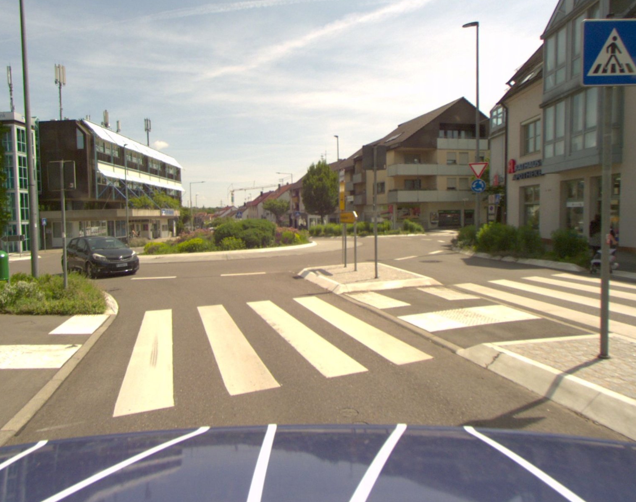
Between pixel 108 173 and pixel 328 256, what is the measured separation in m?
33.0

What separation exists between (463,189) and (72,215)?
4151cm

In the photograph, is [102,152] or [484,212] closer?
[102,152]

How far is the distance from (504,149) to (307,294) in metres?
18.8

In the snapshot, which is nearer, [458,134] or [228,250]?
[228,250]

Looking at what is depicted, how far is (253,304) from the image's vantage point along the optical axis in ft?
27.2

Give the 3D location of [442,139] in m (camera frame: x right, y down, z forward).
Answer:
(12.67, -11.83, 41.77)

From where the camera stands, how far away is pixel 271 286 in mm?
11057

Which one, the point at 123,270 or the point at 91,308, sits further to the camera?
the point at 123,270

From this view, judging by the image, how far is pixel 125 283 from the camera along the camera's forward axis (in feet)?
38.9

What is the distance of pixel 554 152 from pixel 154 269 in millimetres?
17493

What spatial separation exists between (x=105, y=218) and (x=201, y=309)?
3525cm

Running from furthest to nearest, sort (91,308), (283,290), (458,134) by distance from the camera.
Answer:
(458,134) → (283,290) → (91,308)

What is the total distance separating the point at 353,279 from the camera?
10599mm

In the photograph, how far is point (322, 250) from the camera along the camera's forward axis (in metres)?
21.6

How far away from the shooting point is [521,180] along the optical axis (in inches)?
823

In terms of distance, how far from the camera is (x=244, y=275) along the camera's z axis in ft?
42.2

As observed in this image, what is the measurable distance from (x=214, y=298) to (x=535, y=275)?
344 inches

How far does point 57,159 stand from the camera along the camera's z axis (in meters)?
37.0

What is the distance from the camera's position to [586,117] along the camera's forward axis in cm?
1502

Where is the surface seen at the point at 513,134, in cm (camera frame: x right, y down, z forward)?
(1018, -624, 2157)

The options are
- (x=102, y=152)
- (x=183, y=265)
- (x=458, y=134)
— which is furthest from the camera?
(x=458, y=134)

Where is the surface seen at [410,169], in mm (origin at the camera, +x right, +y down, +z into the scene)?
(9188, -8536, 40854)
